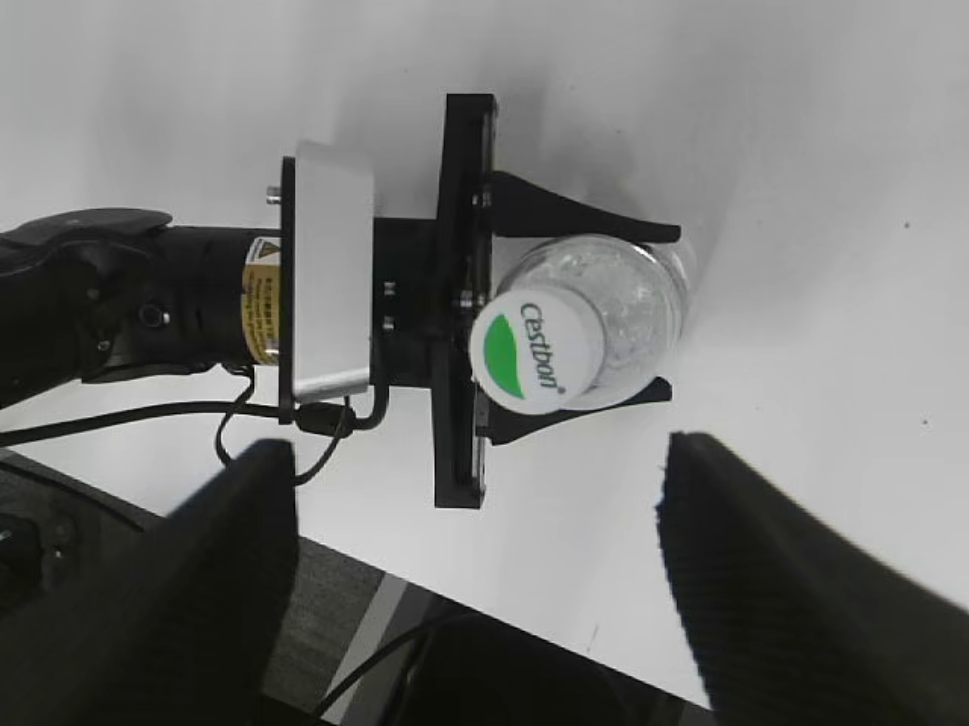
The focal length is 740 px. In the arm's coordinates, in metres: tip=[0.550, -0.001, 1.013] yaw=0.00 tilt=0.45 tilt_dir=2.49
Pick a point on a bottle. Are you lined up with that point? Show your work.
Bottle: at (577, 331)
Spot straight below the gripper: (565, 406)
Error right in the picture ≈ 0.002 m
Error up in the picture ≈ 0.018 m
Picture right, in the arm's axes = (cos(yaw), sin(yaw)) = (cos(0.00), sin(0.00)) = (1.000, 0.000)
Picture up, in the arm's axes = (-sin(yaw), cos(yaw)) = (0.000, 1.000)
Move = error right · picture right + error up · picture up = 0.002 · (1.000, 0.000) + 0.018 · (0.000, 1.000) = (0.002, 0.018) m
Target = tip + move = (0.550, -0.001) + (0.002, 0.018) = (0.552, 0.017) m
Length of the move = √(0.002² + 0.018²) = 0.018 m
Lined up (within 0.02 m)? 0.018 < 0.02, so yes
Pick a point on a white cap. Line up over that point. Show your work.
White cap: at (536, 347)
Spot straight below the gripper: (565, 406)
Error right in the picture ≈ -0.007 m
Error up in the picture ≈ 0.014 m
Picture right, in the arm's axes = (cos(yaw), sin(yaw)) = (cos(0.00), sin(0.00)) = (1.000, 0.000)
Picture up, in the arm's axes = (-sin(yaw), cos(yaw)) = (0.000, 1.000)
Move = error right · picture right + error up · picture up = -0.007 · (1.000, 0.000) + 0.014 · (0.000, 1.000) = (-0.007, 0.014) m
Target = tip + move = (0.550, -0.001) + (-0.007, 0.014) = (0.543, 0.013) m
Length of the move = √((-0.007)² + 0.014²) = 0.016 m
Lined up before the move (within 0.02 m)? 0.016 < 0.02, so yes
